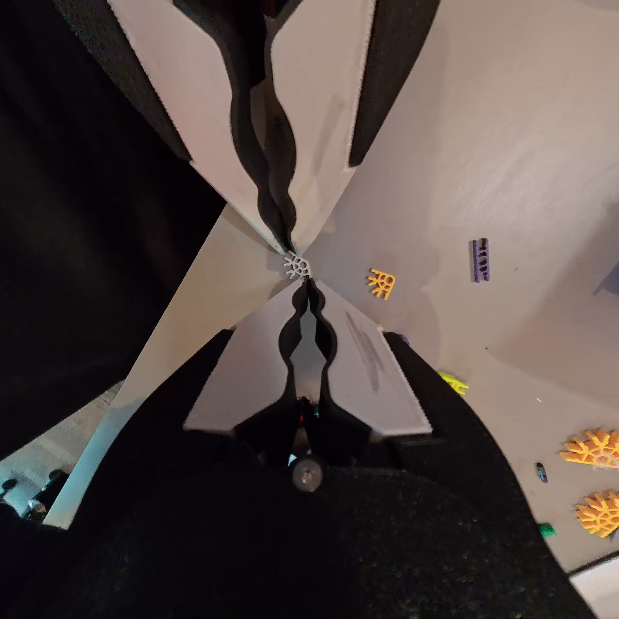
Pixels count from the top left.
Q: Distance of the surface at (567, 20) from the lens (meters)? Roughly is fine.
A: Around 0.11 m
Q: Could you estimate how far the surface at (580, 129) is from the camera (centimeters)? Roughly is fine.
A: Around 12 cm
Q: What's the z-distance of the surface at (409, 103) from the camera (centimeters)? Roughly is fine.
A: Around 12 cm
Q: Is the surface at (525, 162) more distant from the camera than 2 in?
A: Yes
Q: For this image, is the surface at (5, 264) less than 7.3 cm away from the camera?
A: No
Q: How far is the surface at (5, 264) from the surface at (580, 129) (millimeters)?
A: Around 265 mm
